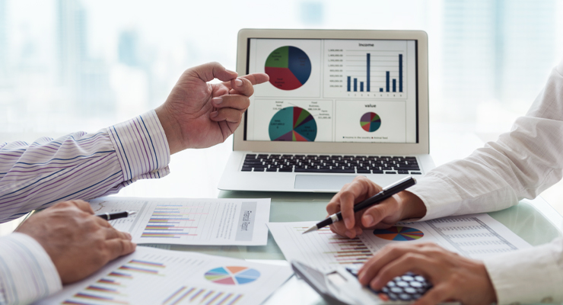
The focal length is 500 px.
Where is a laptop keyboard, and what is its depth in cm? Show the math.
Pixel: (331, 164)
Edge pixels: (244, 162), (418, 165)
Apparent size = √((418 − 244)² + (165 − 162)²) = 174 px
Actual size ≈ 28.8 cm
Distance = focal length × actual size ÷ apparent size = 500 × 28.8 ÷ 174 = 82.8 cm
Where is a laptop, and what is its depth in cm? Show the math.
Pixel: (331, 110)
Edge pixels: (233, 137), (427, 82)
Apparent size = √((427 − 233)² + (137 − 82)²) = 202 px
Actual size ≈ 36.7 cm
Distance = focal length × actual size ÷ apparent size = 500 × 36.7 ÷ 202 = 90.8 cm
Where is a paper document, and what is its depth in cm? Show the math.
Pixel: (370, 242)
Edge pixels: (279, 244), (526, 242)
Apparent size = √((526 − 279)² + (244 − 242)²) = 247 px
Actual size ≈ 26.9 cm
Distance = focal length × actual size ÷ apparent size = 500 × 26.9 ÷ 247 = 54.5 cm
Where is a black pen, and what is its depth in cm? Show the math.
Pixel: (368, 202)
Edge pixels: (303, 233), (414, 179)
Apparent size = √((414 − 303)² + (233 − 179)²) = 123 px
Actual size ≈ 14.0 cm
Distance = focal length × actual size ÷ apparent size = 500 × 14.0 ÷ 123 = 56.9 cm
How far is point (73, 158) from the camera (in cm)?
66.8
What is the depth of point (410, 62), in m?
0.916
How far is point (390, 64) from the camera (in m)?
0.917
